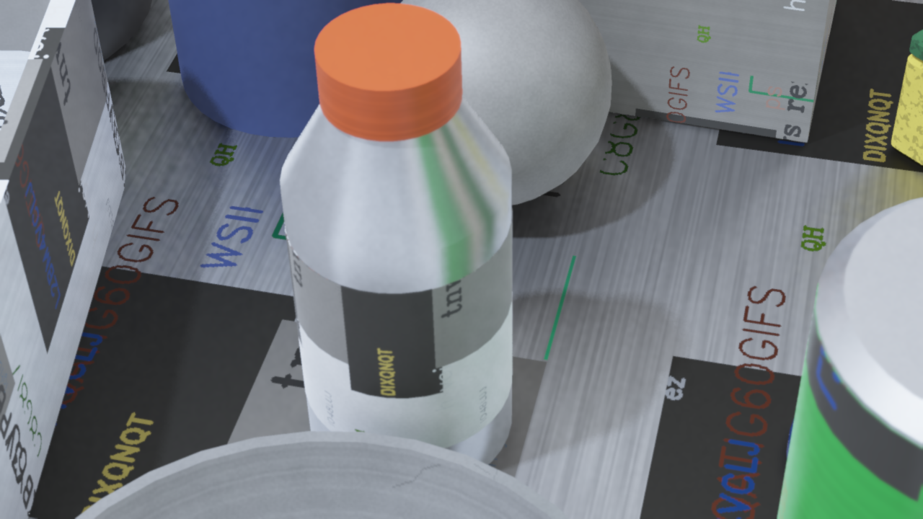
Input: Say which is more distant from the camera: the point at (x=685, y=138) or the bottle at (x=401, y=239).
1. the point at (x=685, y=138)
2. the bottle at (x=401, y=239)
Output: 1
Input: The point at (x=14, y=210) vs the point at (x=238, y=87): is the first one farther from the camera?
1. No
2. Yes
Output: 1
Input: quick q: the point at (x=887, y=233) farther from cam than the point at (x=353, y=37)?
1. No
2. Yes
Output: 1
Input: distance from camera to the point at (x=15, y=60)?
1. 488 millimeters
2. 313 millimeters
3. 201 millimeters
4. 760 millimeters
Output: 1
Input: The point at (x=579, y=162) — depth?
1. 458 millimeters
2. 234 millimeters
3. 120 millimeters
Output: 1
